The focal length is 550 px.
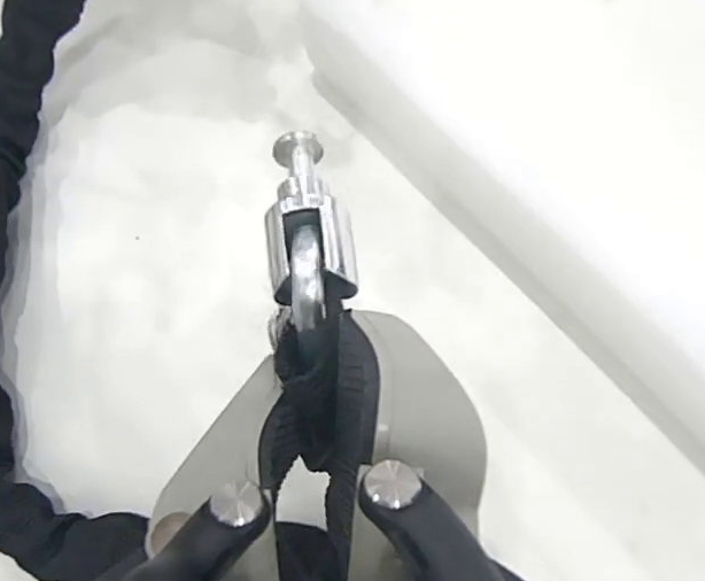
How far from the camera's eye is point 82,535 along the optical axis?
18.8 cm

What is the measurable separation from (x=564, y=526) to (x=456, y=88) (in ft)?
0.496

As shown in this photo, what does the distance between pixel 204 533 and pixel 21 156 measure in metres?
0.215

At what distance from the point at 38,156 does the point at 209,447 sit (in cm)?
20.2

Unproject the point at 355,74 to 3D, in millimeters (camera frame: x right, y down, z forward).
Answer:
(-1, -72, 193)

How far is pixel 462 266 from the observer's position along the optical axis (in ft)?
0.682

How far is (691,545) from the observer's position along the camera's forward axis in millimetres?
179

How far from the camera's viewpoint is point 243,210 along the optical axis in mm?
222

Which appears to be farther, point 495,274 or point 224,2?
point 224,2

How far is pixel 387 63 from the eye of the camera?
18.1 cm

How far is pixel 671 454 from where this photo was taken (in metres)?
0.187

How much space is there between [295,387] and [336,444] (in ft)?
0.046

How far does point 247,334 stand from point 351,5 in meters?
0.120

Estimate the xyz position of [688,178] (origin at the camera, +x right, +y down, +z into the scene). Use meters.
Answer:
(0.098, -0.033, 0.168)

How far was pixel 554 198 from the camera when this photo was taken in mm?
167

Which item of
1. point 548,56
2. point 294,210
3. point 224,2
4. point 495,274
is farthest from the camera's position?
point 224,2

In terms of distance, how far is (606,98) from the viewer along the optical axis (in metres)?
0.175

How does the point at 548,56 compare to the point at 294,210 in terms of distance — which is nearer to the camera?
the point at 294,210

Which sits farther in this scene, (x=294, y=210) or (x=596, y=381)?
(x=596, y=381)

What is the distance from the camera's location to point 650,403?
7.38 inches

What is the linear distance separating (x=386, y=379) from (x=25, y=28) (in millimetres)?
220

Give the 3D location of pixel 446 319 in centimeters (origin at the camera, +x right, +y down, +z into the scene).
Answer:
(3.2, 1.2, 20.5)

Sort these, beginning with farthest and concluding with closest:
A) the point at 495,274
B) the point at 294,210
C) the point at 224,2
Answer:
1. the point at 224,2
2. the point at 495,274
3. the point at 294,210
